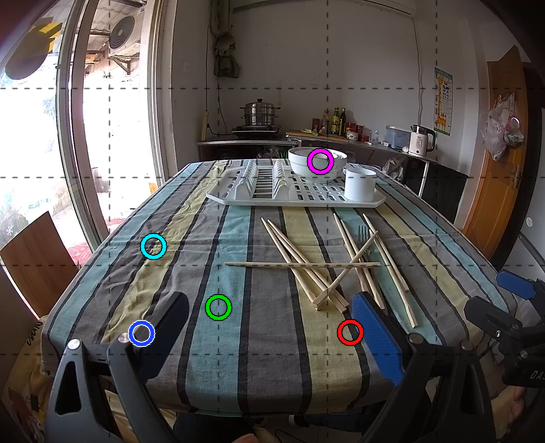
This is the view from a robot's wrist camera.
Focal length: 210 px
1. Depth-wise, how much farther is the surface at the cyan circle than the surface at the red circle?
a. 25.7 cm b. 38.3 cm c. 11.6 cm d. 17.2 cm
c.
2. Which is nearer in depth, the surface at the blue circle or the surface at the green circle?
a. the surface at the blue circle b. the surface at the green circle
a.
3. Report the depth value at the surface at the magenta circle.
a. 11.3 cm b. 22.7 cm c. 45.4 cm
c.
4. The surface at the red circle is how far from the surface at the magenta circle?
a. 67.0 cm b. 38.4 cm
b.
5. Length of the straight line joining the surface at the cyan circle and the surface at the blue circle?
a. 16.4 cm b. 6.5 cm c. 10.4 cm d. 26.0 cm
d.
